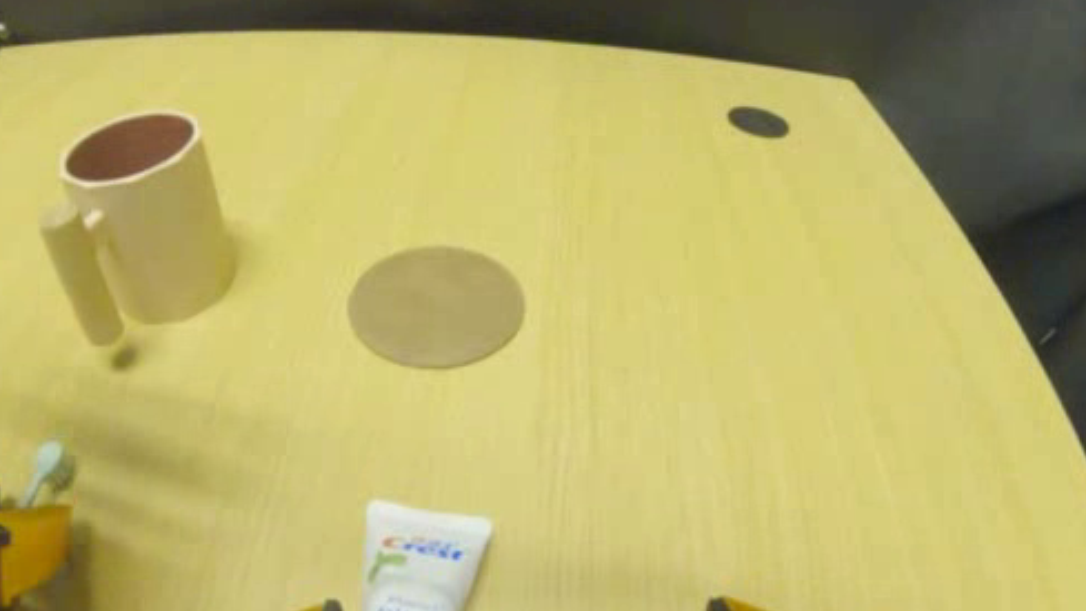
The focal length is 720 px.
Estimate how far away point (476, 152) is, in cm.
50.3
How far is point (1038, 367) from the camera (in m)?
0.364
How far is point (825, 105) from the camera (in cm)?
62.8
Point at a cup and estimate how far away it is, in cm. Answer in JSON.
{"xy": [136, 236], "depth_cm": 31.0}
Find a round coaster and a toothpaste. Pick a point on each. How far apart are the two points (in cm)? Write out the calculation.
Round coaster: at (431, 303), depth: about 37.3 cm
Toothpaste: at (420, 541), depth: about 24.8 cm
Offset in the image plane: about 9.9 cm
Depth offset = 37.3 - 24.8 = 12.5 cm
Total distance = sqrt(offset in the image plane^2 + depth offset^2) = sqrt(9.9^2 + 12.5^2) = 15.9 cm
